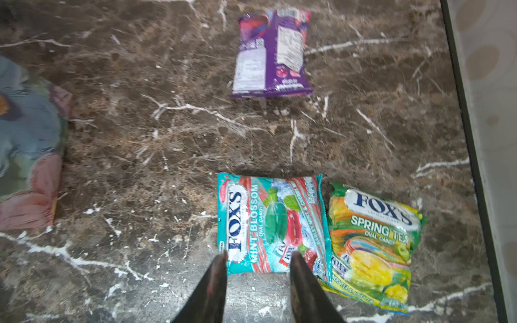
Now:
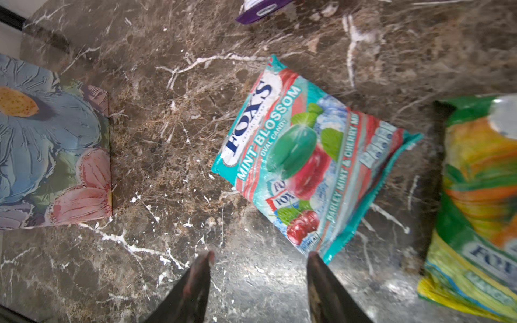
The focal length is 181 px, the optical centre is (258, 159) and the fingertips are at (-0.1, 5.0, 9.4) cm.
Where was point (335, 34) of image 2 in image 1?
[286, 128]
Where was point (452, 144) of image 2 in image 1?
[331, 206]
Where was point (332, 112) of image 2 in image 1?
[281, 187]
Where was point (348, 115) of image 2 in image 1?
[289, 184]
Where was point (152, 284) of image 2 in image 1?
[99, 297]
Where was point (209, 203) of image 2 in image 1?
[179, 223]
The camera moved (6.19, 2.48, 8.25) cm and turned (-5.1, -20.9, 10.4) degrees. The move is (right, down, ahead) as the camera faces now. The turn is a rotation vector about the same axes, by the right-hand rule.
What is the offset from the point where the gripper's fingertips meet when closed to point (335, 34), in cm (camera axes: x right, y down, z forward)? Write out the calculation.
Same point in image 1: (286, 128)
Lens distortion: small, but non-square pixels can throw off triangulation
Depth: about 18.4 cm
Right of the camera: about 7.9 cm
Down from the camera: about -11.9 cm
Offset = (right, down, depth) - fingertips = (7.9, -11.9, 18.4) - (-0.1, 5.0, 9.4) = (8.0, -16.9, 9.0) cm
Is that point where the fingertips would close? no
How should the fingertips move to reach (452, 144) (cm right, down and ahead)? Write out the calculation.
Same point in image 1: (331, 206)
Lens distortion: small, but non-square pixels can throw off triangulation
Depth: about 12.7 cm
Right of the camera = (x - centre x) * depth / focal length = (452 - 258) * 12.7 / 181 = 13.6 cm
Down from the camera = (y - centre y) * depth / focal length = (144 - 159) * 12.7 / 181 = -1.1 cm
Offset = (right, down, depth) - fingertips = (13.6, -1.1, 12.7) - (-0.1, 5.0, 9.4) = (13.7, -6.1, 3.3) cm
Is that point where the fingertips would close? no
